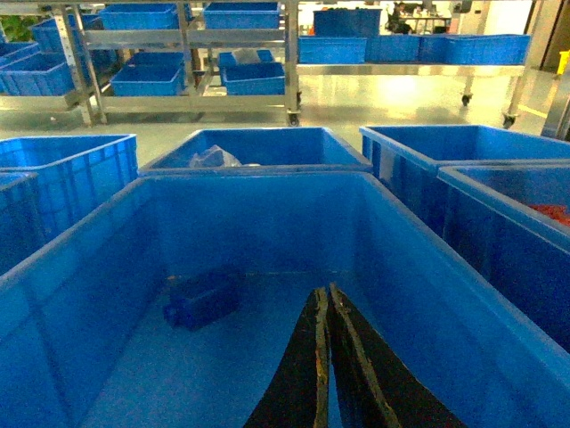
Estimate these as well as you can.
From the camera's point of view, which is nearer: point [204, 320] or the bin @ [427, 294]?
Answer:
bin @ [427, 294]
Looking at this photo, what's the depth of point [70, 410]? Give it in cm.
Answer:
29.6
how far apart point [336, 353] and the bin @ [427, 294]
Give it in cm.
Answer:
22.4
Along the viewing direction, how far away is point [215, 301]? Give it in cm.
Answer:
43.3
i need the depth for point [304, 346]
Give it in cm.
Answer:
7.5
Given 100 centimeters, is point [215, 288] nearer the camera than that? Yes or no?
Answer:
yes
